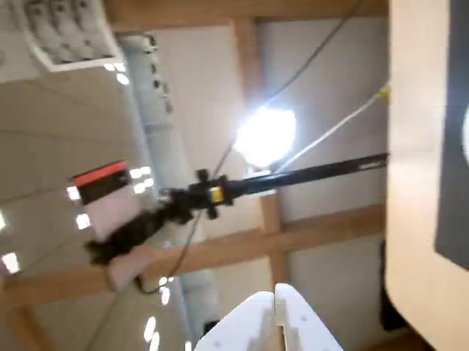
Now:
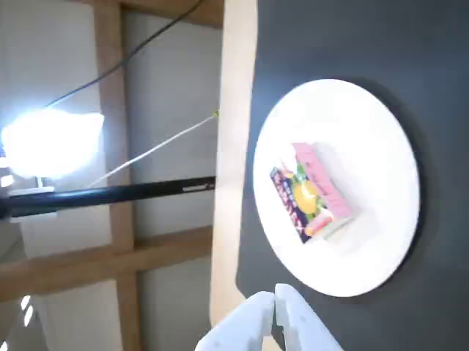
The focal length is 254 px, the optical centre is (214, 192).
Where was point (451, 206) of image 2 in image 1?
out of view
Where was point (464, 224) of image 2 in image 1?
out of view
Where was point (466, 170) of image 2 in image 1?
out of view
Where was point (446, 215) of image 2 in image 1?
out of view
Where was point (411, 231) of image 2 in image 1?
out of view
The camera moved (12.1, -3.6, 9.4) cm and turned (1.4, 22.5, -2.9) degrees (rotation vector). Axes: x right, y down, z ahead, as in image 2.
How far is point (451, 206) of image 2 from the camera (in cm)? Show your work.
In image 1: out of view, so can't triangulate
Estimated depth ≈ 14.6 cm
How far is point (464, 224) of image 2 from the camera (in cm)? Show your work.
In image 1: out of view, so can't triangulate
Estimated depth ≈ 14.1 cm
